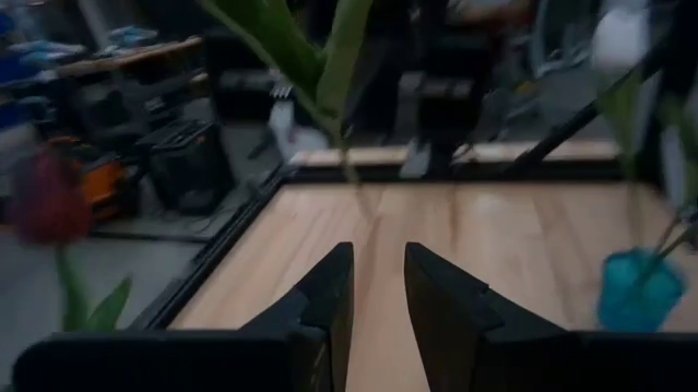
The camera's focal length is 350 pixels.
Query: What's the camera's distance to the point at column 148, row 99 in centimeters? Just the number.
Result: 351.3
Query: How much distance separates the camera from the point at column 399, row 270 in centimeters? Just the number.
Result: 54.1
Query: Estimate how far the point at column 466, row 263 lies from the point at column 148, row 99 in the physical scene. (in centimeters) Just the number.
Result: 383.9
Query: What is the distance between the camera and the point at column 45, row 55 in centimeters? Just the number.
Result: 327.0
Query: Determine the distance from the point at column 45, row 55 to the point at column 653, row 190. (in centimeters) Just the number.
Result: 445.9
Query: Along the viewing direction, how far away is the point at column 507, row 214 in centimeters? Just the number.
Result: 62.1
